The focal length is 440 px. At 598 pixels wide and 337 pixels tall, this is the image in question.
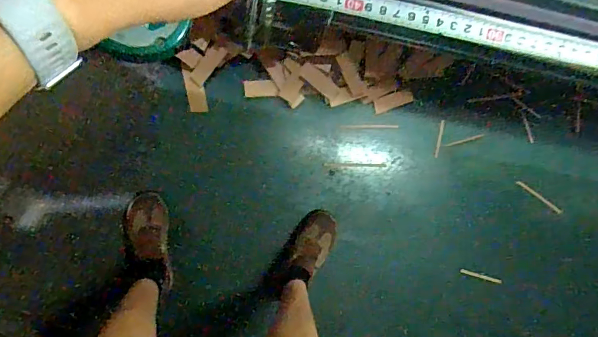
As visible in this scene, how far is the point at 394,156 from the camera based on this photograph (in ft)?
3.841

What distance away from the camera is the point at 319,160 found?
3.680 feet

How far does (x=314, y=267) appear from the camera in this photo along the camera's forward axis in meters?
1.095

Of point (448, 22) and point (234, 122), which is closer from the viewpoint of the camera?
point (448, 22)

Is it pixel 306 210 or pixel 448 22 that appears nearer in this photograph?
pixel 448 22

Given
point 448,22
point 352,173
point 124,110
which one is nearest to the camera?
point 448,22

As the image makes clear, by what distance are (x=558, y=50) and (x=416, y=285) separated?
831mm

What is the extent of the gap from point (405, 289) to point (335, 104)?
19.38 inches

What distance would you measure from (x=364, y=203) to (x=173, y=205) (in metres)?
0.498

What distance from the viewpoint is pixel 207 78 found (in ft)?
3.551

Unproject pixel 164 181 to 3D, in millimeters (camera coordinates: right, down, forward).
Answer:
(-336, 33, 1091)

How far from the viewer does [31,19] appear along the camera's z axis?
0.526 feet

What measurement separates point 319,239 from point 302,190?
5.25 inches

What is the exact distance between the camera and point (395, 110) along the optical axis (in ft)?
3.788

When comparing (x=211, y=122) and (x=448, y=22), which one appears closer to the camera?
(x=448, y=22)

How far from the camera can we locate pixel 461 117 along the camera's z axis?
113.7 cm

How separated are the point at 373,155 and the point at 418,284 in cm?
34.2

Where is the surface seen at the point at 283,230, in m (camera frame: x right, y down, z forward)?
(-0.039, 0.159, 1.127)

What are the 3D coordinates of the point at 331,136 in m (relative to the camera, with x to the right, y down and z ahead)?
(0.083, -0.080, 1.108)

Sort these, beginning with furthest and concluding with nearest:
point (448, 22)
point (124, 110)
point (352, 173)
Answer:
point (352, 173) → point (124, 110) → point (448, 22)

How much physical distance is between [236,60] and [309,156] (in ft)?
1.002

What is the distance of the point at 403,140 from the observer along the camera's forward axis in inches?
45.79

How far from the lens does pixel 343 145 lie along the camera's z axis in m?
1.120
